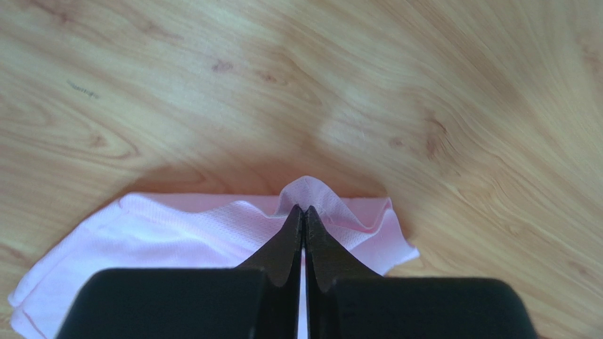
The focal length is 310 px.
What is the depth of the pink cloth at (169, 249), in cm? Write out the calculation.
Physical span ~ 24.0 cm
Opposite edges: (22, 278), (391, 207)
Apparent span = sqrt((391 - 22)**2 + (278 - 207)**2) = 376 px
Depth = focal length * physical span / apparent span = 310 * 24.0 / 376 = 19.8 cm
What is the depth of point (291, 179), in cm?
17.6
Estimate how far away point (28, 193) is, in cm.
17.2
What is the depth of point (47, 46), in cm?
13.1
